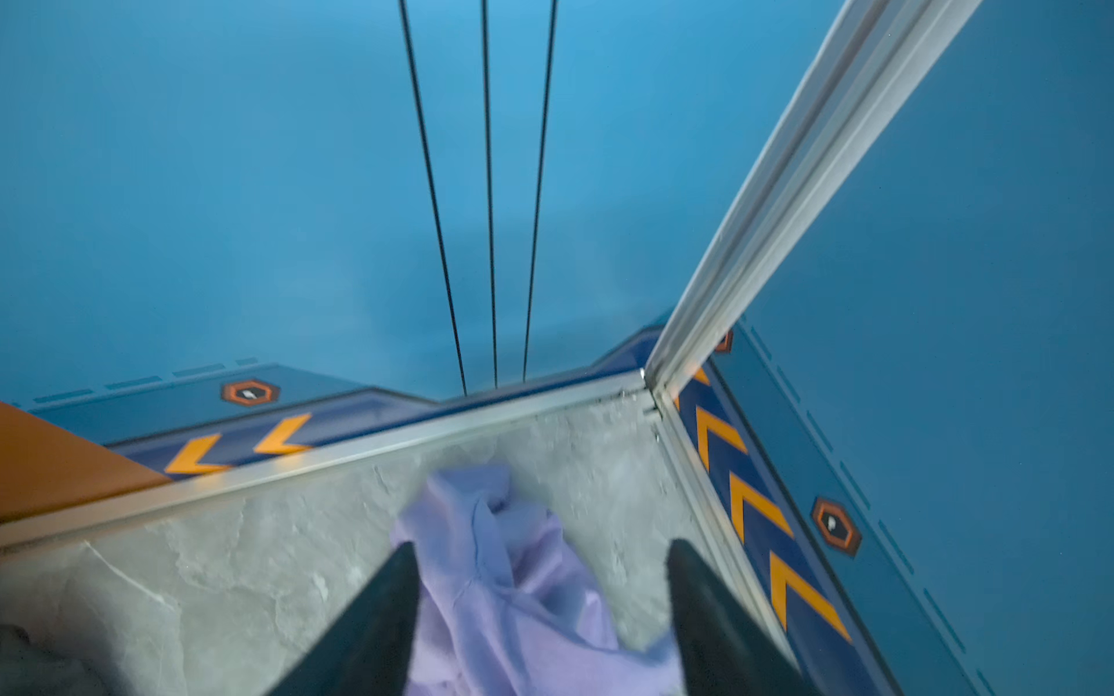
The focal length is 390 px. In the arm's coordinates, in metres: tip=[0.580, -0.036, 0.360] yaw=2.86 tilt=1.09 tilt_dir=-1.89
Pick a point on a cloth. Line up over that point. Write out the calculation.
Cloth: at (516, 629)
Where the gripper would land: (517, 615)
Gap right in the image ~ -0.001 m
Gap up in the image ~ -0.009 m
Image right, in the arm's axes = (cos(yaw), sin(yaw)) = (cos(2.86), sin(2.86)) = (-0.961, 0.278)
Image up, in the arm's axes = (-sin(yaw), cos(yaw)) = (-0.278, -0.961)
Move = gap right * image right + gap up * image up = -0.001 * (-0.961, 0.278) + (-0.009) * (-0.278, -0.961) = (0.003, 0.008) m
Target = tip + move = (0.580, -0.036) + (0.003, 0.008) = (0.583, -0.028) m
Distance to move = sqrt(0.003**2 + 0.008**2) = 0.009 m
Lined up already (within 0.02 m)? 0.009 < 0.02, so yes
